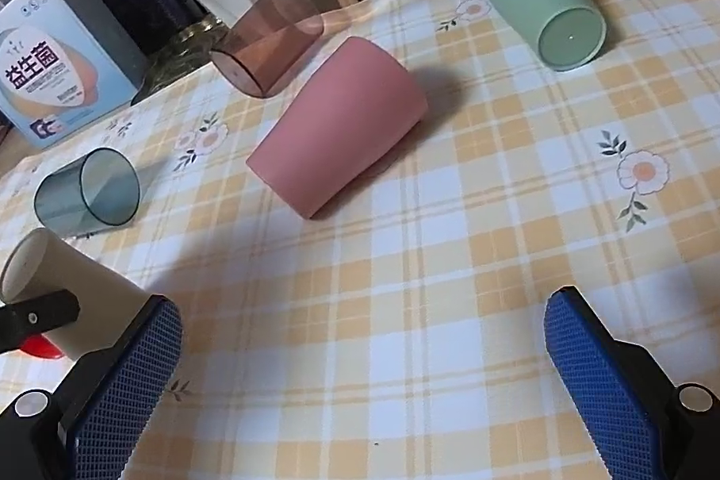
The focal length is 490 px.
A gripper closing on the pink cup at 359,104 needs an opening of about 63 mm.
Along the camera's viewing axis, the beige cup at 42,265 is 226 mm out.
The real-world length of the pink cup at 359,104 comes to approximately 104 mm.
